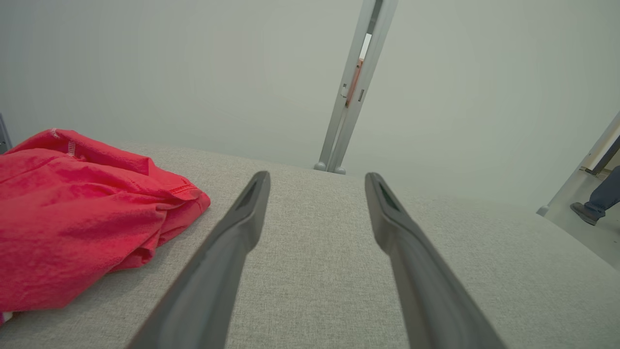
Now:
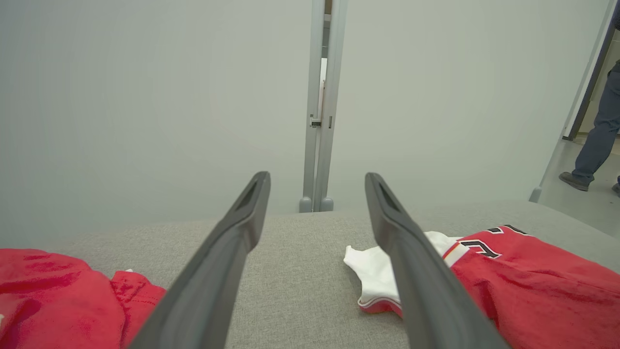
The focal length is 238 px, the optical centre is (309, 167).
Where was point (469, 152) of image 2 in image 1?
[487, 156]
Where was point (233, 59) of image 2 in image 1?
[284, 15]
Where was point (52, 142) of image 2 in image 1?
[104, 61]
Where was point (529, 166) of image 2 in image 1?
[541, 185]
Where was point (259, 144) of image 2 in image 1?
[289, 104]
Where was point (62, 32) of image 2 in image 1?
out of view
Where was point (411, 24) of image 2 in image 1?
[463, 16]
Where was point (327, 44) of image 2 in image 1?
[375, 19]
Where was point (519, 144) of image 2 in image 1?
[537, 160]
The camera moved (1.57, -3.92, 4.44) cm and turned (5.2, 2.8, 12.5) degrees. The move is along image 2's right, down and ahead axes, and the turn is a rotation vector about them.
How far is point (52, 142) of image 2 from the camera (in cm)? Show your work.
Match in image 1: (104, 61)
Lens distortion: too large to triangulate
Estimated depth ≈ 55.7 cm
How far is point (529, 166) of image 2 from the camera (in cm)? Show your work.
Match in image 1: (541, 185)
Lens distortion: too large to triangulate
Estimated depth ≈ 89.4 cm
